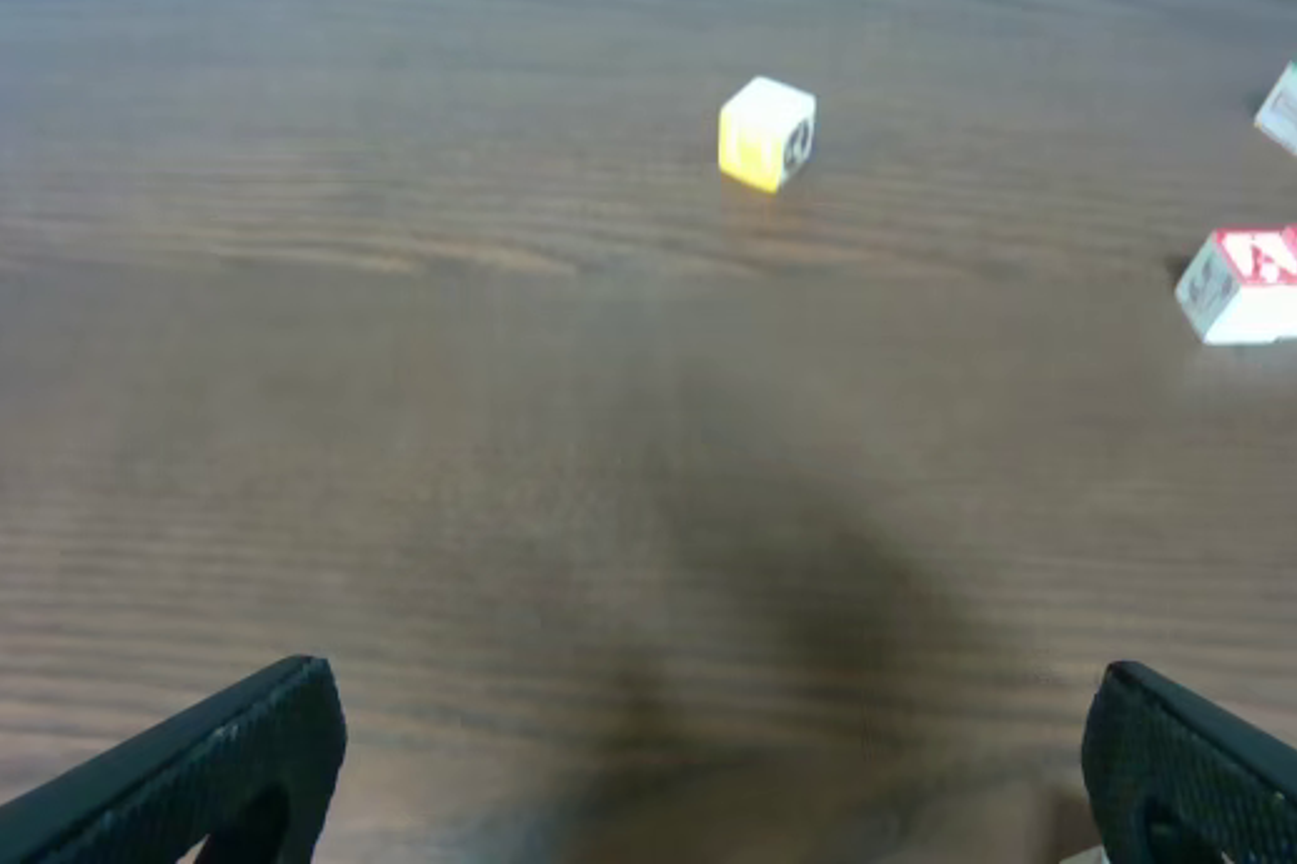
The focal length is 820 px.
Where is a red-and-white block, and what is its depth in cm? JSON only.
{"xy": [1293, 279], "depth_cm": 29.1}
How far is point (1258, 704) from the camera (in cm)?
22.8
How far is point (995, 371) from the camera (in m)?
0.298
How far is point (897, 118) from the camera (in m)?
0.391
